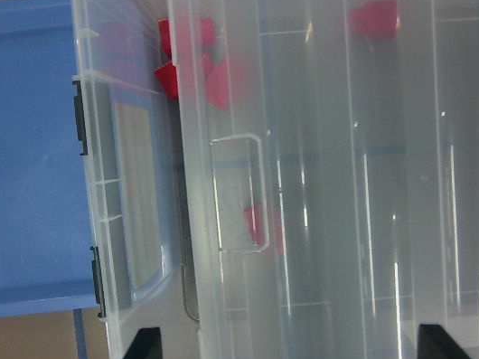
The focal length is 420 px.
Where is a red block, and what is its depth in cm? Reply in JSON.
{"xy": [164, 73], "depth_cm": 42.6}
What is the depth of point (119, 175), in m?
0.325
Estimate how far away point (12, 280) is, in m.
0.478
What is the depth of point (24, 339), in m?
0.485
